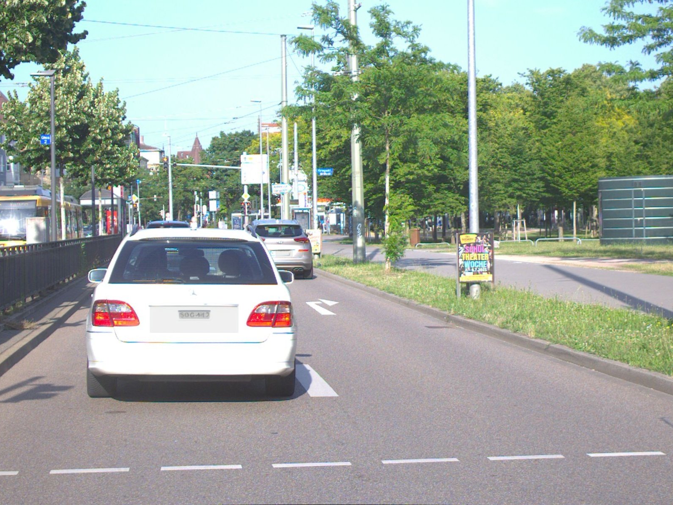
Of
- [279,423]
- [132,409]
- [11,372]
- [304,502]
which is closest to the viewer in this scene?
[304,502]

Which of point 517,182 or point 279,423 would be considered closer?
point 279,423

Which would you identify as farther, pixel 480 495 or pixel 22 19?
pixel 22 19

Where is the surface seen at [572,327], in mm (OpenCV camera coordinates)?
(2987, 946, 18310)

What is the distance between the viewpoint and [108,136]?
130 ft

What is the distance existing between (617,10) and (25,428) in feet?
83.6

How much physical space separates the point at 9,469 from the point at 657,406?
5.47 metres

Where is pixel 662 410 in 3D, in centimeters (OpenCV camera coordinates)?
(263, 127, 1168)

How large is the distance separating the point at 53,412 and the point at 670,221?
148 feet

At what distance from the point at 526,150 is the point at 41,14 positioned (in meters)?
59.5

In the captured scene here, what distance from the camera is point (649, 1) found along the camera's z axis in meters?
35.1

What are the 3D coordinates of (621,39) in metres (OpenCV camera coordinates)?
(6.79, -5.05, 34.44)

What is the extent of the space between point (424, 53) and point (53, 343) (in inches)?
780

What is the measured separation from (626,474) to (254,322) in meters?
3.59

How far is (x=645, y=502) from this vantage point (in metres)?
7.87

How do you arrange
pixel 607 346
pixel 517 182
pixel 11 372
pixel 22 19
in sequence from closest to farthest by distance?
pixel 11 372 < pixel 607 346 < pixel 22 19 < pixel 517 182

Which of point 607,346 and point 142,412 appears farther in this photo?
point 607,346

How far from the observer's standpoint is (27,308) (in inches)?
825

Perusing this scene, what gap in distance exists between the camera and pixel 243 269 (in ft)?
37.2

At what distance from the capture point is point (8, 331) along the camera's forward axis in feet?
58.1

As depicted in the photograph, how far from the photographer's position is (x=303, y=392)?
38.3 feet

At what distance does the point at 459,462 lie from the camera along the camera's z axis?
29.8ft

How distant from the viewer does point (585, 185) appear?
75.3m
